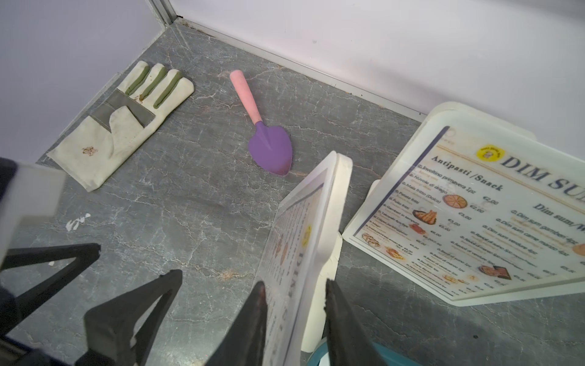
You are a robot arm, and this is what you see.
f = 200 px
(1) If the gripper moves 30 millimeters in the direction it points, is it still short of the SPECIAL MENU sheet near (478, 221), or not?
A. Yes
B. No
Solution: A
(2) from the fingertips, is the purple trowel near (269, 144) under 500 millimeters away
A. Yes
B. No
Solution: A
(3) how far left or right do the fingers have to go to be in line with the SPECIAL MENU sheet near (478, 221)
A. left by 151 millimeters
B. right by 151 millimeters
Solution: B
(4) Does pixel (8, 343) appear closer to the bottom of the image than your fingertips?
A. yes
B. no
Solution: A
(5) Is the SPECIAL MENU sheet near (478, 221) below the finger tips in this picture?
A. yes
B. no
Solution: B
